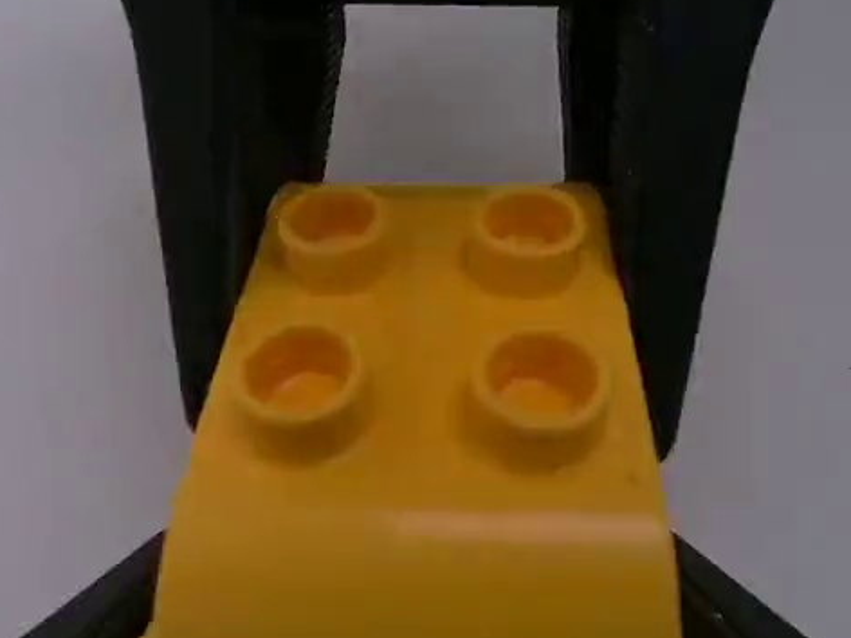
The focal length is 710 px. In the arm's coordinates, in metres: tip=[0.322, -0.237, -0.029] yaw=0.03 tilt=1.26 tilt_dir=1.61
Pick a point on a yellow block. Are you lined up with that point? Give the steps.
Yellow block: at (419, 474)
Where the gripper would land, going straight down: (412, 566)
Gap right in the image ≈ 0.001 m
Gap up in the image ≈ -0.017 m, ignoring height (the point only appears above the landing spot because of the viewpoint)
Image right, in the arm's axes = (cos(yaw), sin(yaw)) = (cos(0.03), sin(0.03)) = (1.000, 0.030)
Image up, in the arm's axes = (-sin(yaw), cos(yaw)) = (-0.030, 1.000)
Move = gap right * image right + gap up * image up = 0.001 * (1.000, 0.030) + (-0.017) * (-0.030, 1.000) = (0.002, -0.017) m
New position = tip + move = (0.322, -0.237) + (0.002, -0.017) = (0.324, -0.254) m
Distance to move = sqrt(0.002^2 + (-0.017)^2) = 0.017 m
Lined up (within 0.02 m)? 0.017 < 0.02, so yes
